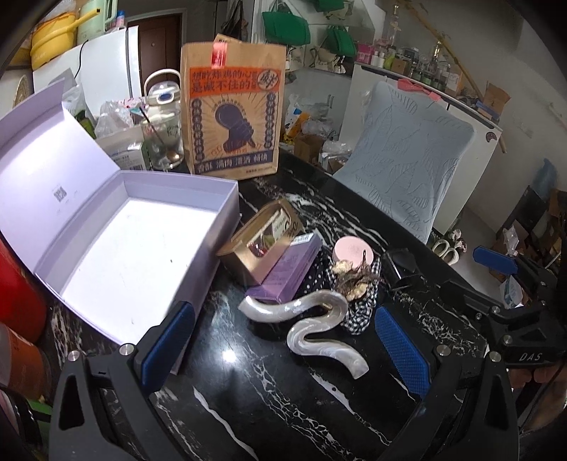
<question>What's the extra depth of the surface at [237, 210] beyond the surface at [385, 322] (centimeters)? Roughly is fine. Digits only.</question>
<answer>19</answer>
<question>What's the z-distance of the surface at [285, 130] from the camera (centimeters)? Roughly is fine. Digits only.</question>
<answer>202</answer>
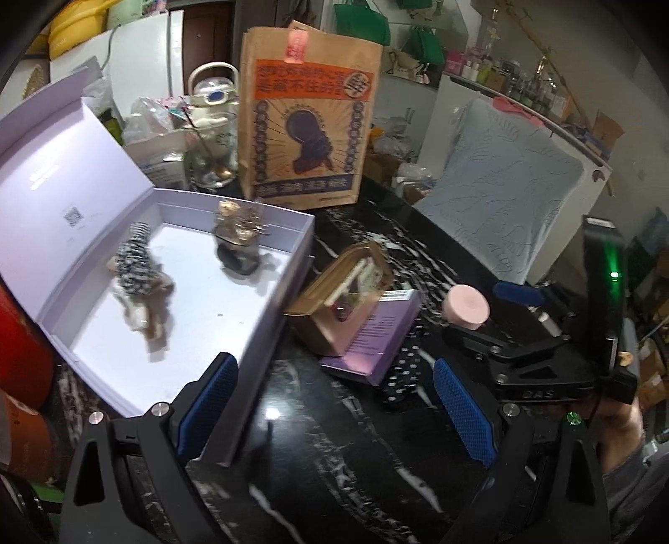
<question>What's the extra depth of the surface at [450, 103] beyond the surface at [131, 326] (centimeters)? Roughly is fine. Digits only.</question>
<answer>100</answer>
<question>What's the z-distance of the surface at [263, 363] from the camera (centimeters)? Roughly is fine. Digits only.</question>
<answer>19</answer>
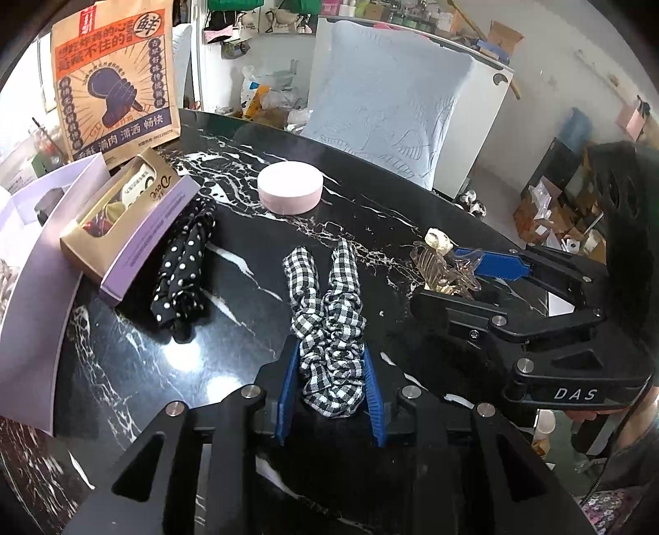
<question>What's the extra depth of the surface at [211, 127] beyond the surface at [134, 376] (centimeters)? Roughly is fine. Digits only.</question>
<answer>17</answer>
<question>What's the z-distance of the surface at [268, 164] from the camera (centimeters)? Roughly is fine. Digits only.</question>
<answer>22</answer>
